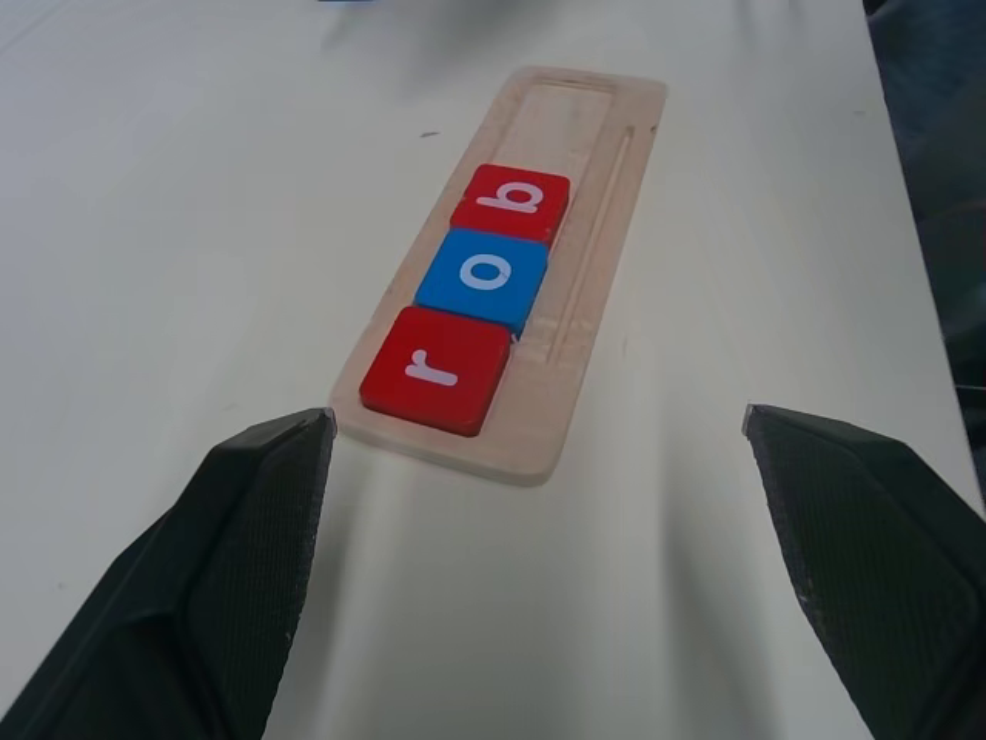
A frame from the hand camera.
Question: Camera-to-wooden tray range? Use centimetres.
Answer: Somewhere near 19.5 cm.

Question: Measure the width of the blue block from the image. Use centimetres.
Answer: Somewhere near 2.8 cm.

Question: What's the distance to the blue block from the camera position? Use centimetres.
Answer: About 14.9 cm.

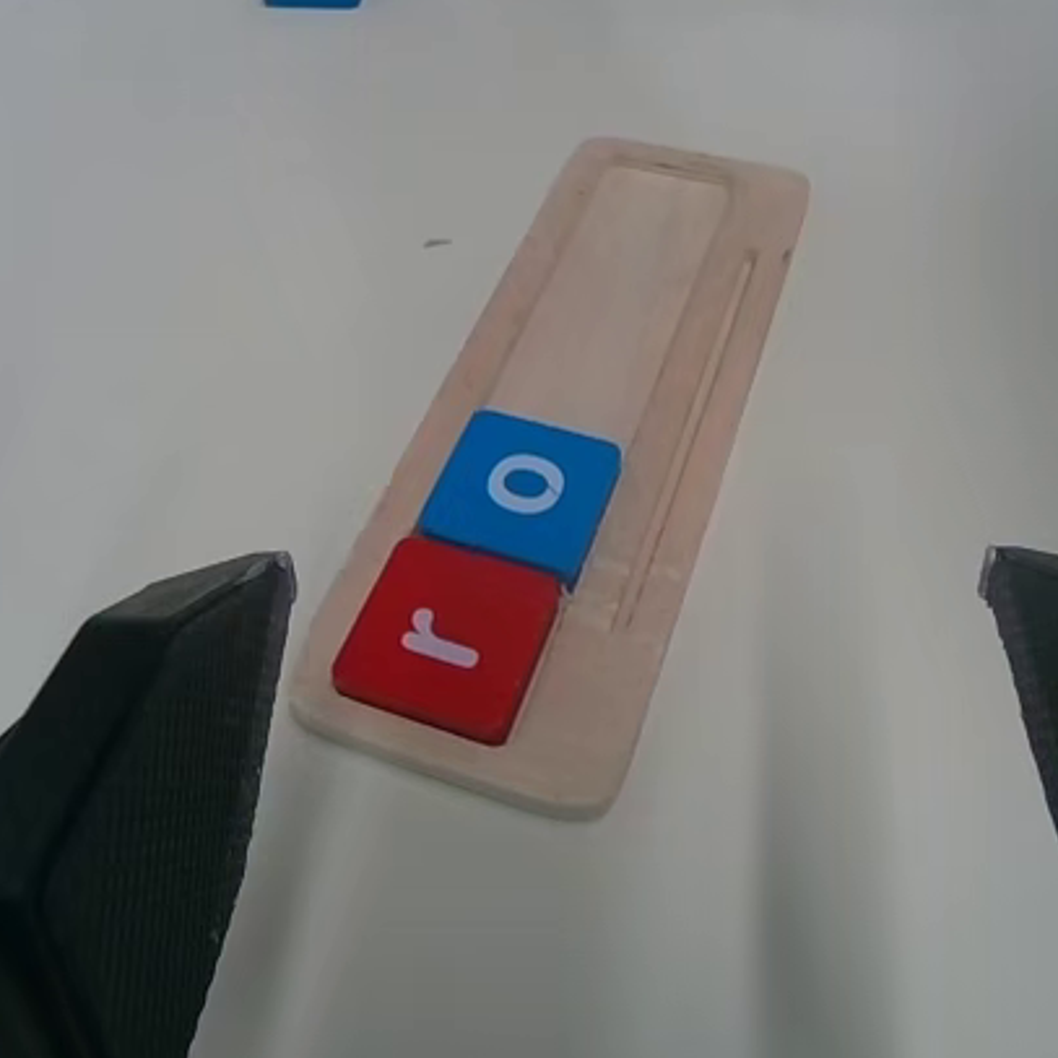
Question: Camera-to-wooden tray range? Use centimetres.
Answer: Somewhere near 20.1 cm.

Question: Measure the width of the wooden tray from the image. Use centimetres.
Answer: Somewhere near 5.3 cm.

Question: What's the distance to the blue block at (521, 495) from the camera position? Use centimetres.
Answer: About 16.8 cm.

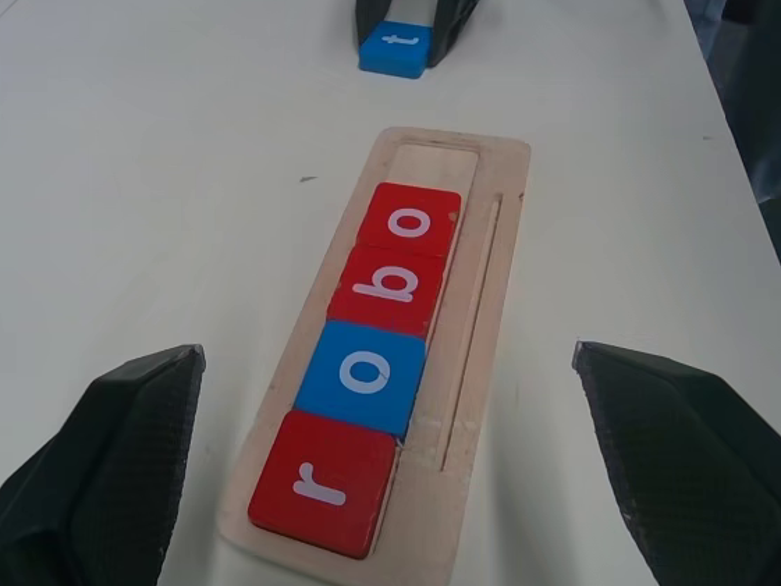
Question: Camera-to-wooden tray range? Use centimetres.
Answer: Somewhere near 11.3 cm.

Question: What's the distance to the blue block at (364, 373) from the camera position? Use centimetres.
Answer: About 13.6 cm.

